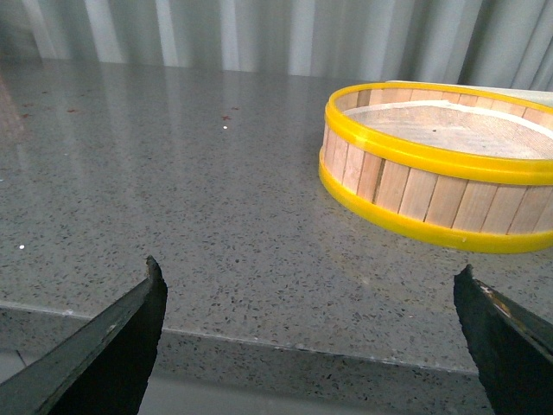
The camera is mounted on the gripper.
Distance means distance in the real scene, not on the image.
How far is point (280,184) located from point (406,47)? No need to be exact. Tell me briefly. Roughly 586mm in a straight line.
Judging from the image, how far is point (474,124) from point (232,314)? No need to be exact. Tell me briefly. It's about 346mm.
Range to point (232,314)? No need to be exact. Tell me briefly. Depth: 181mm.
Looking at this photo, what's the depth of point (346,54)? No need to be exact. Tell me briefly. I'd say 742mm.
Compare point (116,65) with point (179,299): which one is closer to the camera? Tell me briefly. The nearer one is point (179,299).
